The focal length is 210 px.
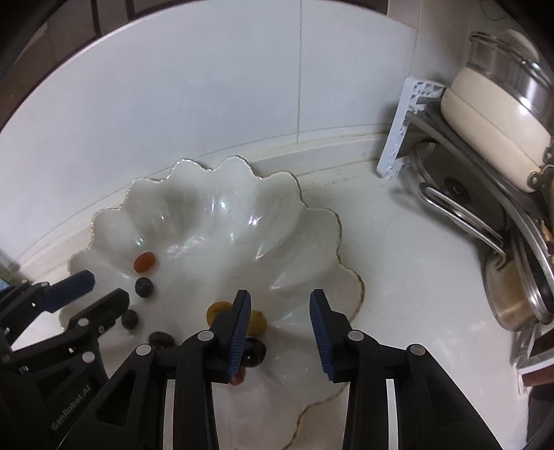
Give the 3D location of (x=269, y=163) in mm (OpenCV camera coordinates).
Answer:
(-14, -96, 263)

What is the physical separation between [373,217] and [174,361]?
0.265m

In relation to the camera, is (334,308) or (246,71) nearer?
(334,308)

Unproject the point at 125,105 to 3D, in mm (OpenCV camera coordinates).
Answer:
(-154, -132, 139)

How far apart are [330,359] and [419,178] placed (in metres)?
0.268

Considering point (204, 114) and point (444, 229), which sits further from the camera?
point (444, 229)

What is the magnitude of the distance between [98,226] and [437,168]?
1.623 ft

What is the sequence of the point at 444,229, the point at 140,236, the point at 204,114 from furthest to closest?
1. the point at 444,229
2. the point at 140,236
3. the point at 204,114

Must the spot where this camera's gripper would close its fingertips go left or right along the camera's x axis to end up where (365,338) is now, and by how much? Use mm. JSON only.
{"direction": "right", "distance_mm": 31}

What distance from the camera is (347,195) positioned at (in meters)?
0.280

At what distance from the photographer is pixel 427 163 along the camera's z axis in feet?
0.936

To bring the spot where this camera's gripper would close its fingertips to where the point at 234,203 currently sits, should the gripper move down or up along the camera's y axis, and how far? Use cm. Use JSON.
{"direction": "up", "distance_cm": 7.4}

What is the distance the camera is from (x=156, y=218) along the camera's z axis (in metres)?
0.220

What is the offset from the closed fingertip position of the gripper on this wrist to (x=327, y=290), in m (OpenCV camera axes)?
(0.035, 0.004, 0.029)

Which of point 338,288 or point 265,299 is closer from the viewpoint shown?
point 338,288

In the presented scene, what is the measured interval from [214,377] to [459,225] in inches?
10.99

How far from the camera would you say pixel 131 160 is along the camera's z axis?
192 millimetres

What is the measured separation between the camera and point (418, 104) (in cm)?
18.3

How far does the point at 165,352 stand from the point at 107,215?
0.206 m

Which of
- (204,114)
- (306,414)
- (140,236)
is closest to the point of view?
(306,414)

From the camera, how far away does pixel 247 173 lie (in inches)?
8.41

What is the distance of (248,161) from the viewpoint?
0.815 feet

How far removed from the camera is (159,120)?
0.569 feet

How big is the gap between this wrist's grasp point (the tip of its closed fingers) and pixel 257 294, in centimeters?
7.5

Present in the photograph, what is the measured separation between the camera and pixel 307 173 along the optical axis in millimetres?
303

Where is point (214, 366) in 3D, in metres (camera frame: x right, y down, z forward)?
(-0.024, 0.046, 0.064)

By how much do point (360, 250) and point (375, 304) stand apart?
6.5 cm
